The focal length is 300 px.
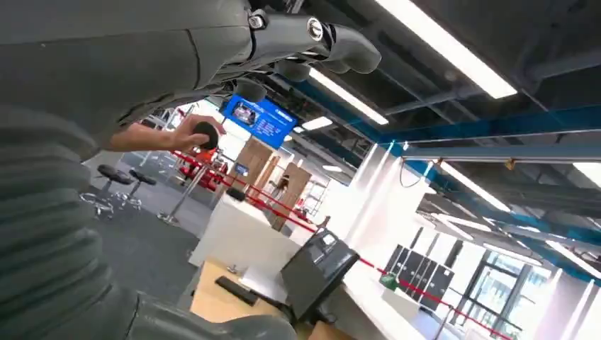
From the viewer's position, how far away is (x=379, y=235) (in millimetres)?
4224

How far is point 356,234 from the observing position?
4.129 m

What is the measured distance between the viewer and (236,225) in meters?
1.321

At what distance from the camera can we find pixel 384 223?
423.8 centimetres

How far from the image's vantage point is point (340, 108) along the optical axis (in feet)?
14.477

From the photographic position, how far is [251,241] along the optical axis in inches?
52.22

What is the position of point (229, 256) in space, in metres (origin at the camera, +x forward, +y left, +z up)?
(1.300, 0.326, -0.362)

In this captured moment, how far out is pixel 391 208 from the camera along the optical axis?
426.3cm

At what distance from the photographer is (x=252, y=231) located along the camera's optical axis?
1.332 meters

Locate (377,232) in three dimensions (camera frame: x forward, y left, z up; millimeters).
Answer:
(4215, -996, -848)

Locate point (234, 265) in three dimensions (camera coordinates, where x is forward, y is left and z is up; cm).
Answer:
(129.9, 30.5, -40.4)

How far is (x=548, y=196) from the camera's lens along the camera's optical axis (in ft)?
11.008
